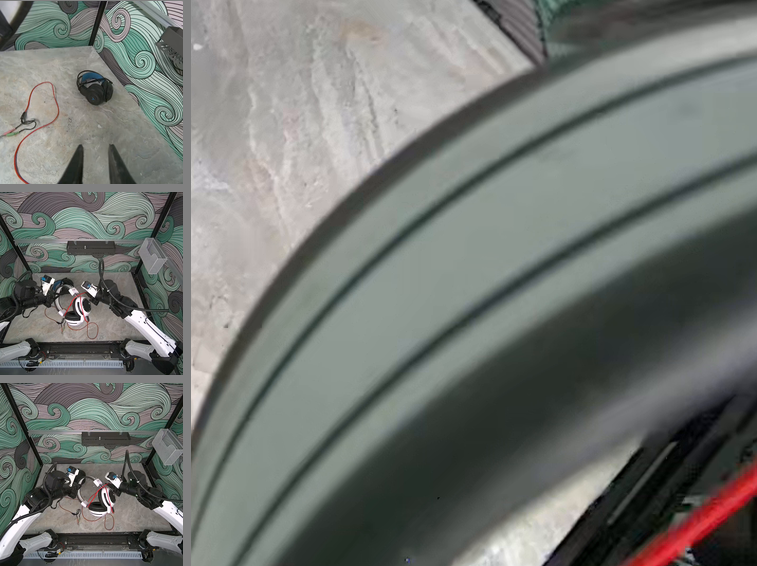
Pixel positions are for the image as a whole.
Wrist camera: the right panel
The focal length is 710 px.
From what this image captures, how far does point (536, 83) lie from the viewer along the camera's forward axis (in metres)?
0.066

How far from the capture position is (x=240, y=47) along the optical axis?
1.992ft

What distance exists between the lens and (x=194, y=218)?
515mm

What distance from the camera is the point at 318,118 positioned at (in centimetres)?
62.1

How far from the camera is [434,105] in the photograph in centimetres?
70.1

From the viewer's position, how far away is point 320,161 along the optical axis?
23.77 inches

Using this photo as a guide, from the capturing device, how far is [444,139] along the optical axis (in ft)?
0.223
